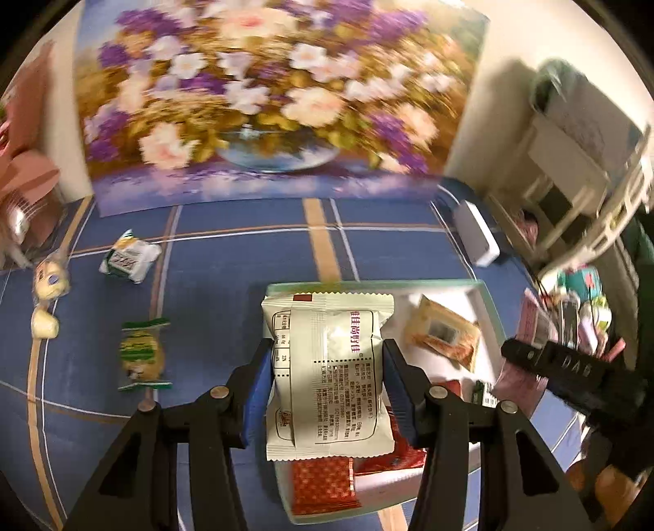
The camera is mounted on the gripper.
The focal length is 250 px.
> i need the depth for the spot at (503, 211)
approx. 0.50 m
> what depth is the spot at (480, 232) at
approx. 0.35 m
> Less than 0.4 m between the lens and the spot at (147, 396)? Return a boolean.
true
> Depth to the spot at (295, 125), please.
approx. 0.28 m
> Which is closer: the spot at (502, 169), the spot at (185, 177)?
the spot at (185, 177)
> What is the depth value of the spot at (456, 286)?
approx. 0.31 m
